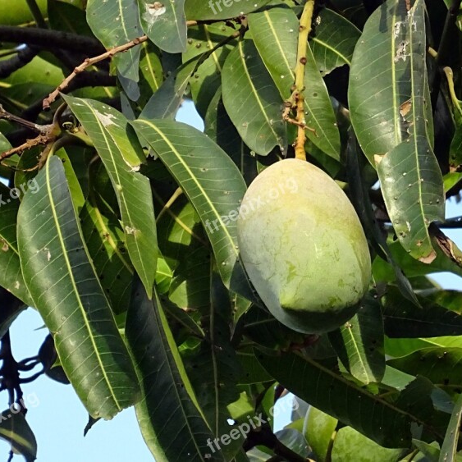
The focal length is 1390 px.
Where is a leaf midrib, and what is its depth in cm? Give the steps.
Location: (75, 285)
Edges: (45, 166), (116, 408)
Size in pixels = √((116 - 45)² + (408 - 166)²) = 252 px
Real size ≈ 16.3 cm
Distance = focal length × real size / size in pixels = 1390 × 16.3 / 252 = 89.9 cm
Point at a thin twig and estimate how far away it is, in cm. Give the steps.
Location: (93, 61)
Edges: (43, 101), (194, 20)
Size in pixels = √((194 - 43)² + (101 - 20)²) = 171 px
Real size ≈ 11.6 cm
Distance = focal length × real size / size in pixels = 1390 × 11.6 / 171 = 94.3 cm
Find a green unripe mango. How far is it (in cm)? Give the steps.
Location: (303, 247)
Edges: (275, 163), (331, 329)
Size in pixels = √((331 - 275)² + (329 - 163)²) = 175 px
Real size ≈ 10.3 cm
Distance = focal length × real size / size in pixels = 1390 × 10.3 / 175 = 81.8 cm
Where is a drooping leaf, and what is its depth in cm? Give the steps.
Location: (71, 296)
Edges: (37, 176), (111, 417)
Size in pixels = √((111 - 37)² + (417 - 176)²) = 252 px
Real size ≈ 16.4 cm
Distance = focal length × real size / size in pixels = 1390 × 16.4 / 252 = 90.5 cm
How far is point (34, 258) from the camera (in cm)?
90.6
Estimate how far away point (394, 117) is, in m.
0.917
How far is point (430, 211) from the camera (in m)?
0.894
